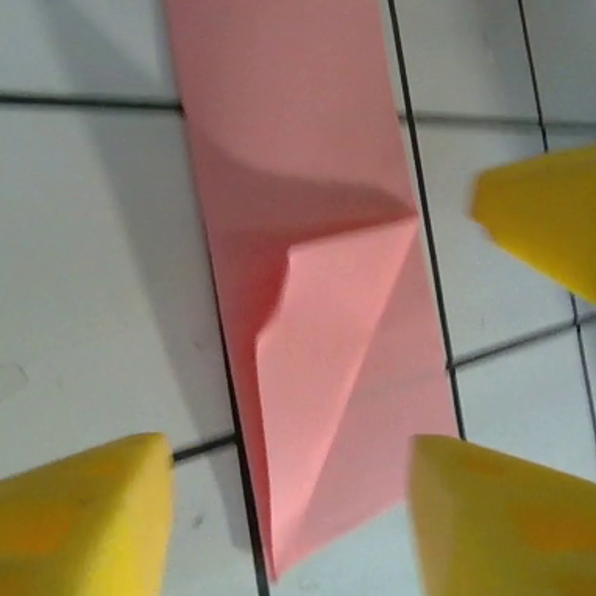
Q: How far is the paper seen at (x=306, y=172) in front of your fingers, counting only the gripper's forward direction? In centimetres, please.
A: about 13.1 centimetres
